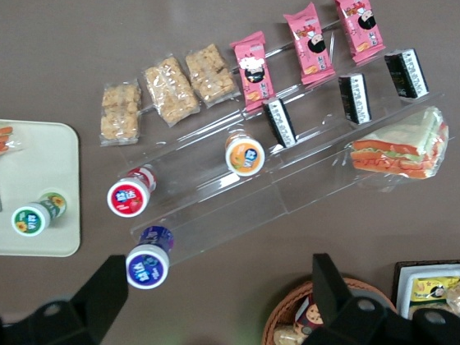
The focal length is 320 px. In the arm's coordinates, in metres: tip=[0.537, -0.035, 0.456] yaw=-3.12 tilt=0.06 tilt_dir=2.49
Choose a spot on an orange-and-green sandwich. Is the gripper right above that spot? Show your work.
Orange-and-green sandwich: pixel (407, 148)
Where the gripper would land: (226, 152)
Error right in the image ≈ 0.221 m
Error up in the image ≈ 0.009 m
Image right, in the arm's axes = (cos(yaw), sin(yaw)) = (cos(-3.12), sin(-3.12)) = (-1.000, -0.022)
Image up, in the arm's axes = (-sin(yaw), cos(yaw)) = (0.022, -1.000)
Move = error right × image right + error up × image up = 0.221 × (-1.000, -0.022) + 0.009 × (0.022, -1.000) = (-0.221, -0.014) m
New position = tip + move = (0.537, -0.035) + (-0.221, -0.014) = (0.316, -0.049) m
Distance to move = √((-0.221)² + (-0.014)²) = 0.221 m
Lined up (within 0.02 m)? 0.221 ≥ 0.02, so no
